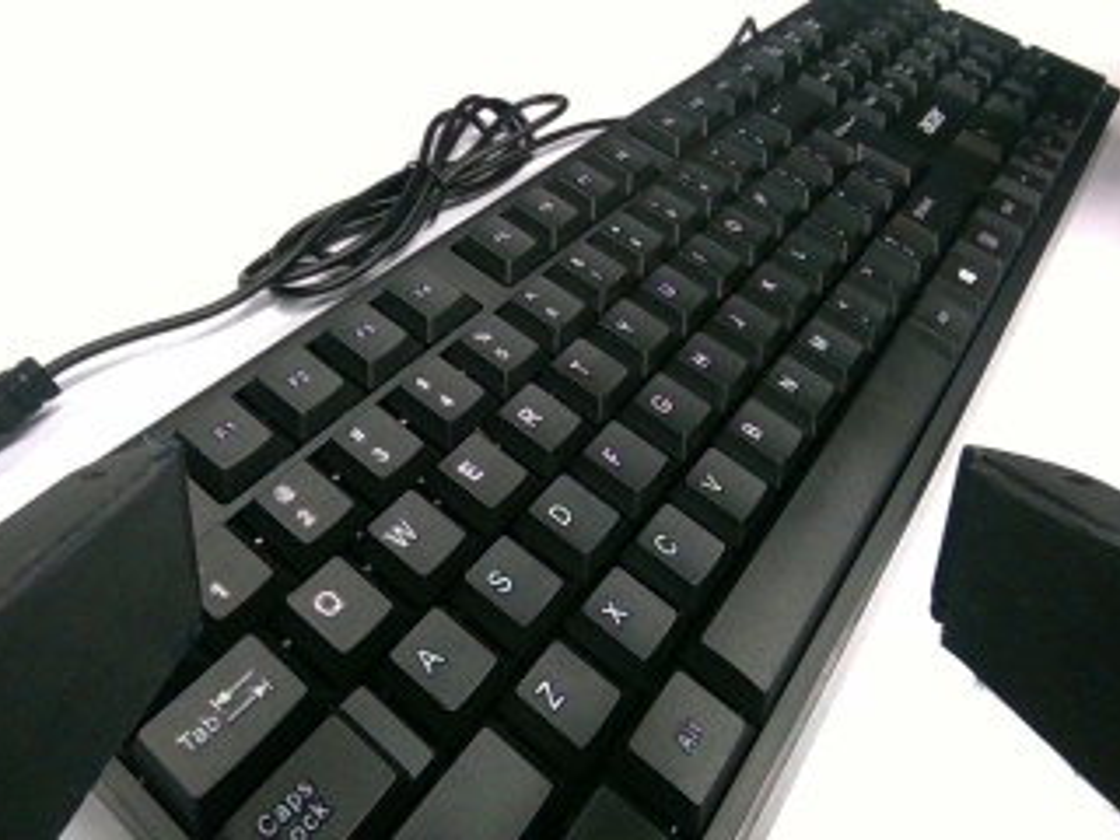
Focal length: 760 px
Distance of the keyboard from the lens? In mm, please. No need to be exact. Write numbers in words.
One hundred fifty-six millimetres.
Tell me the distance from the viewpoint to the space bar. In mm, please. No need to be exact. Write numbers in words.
One hundred thirty-four millimetres.
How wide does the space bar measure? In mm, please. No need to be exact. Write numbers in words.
Fifteen millimetres.
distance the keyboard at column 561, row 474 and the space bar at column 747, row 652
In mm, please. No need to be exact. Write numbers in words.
Forty-nine millimetres.
